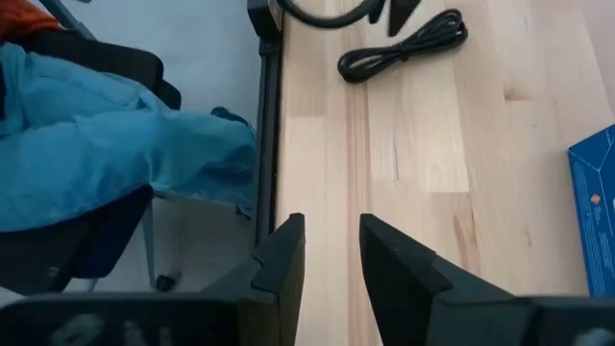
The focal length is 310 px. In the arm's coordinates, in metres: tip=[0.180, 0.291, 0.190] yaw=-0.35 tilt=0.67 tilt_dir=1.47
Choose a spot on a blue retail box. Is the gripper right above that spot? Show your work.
Blue retail box: at (590, 154)
Where the gripper would land: (358, 252)
Gap right in the image: about 0.205 m
Gap up in the image: about 0.082 m
Image right, in the arm's axes = (cos(yaw), sin(yaw)) = (cos(-0.35), sin(-0.35)) = (0.939, -0.343)
Image up, in the arm's axes = (-sin(yaw), cos(yaw)) = (0.343, 0.939)
Move = gap right * image right + gap up * image up = 0.205 * (0.939, -0.343) + 0.082 * (0.343, 0.939) = (0.221, 0.007) m
Goal = tip + move = (0.180, 0.291) + (0.221, 0.007) = (0.401, 0.298) m
Length of the move = sqrt(0.221^2 + 0.007^2) = 0.221 m
Lined up (within 0.02 m)? 0.221 >= 0.02, so no
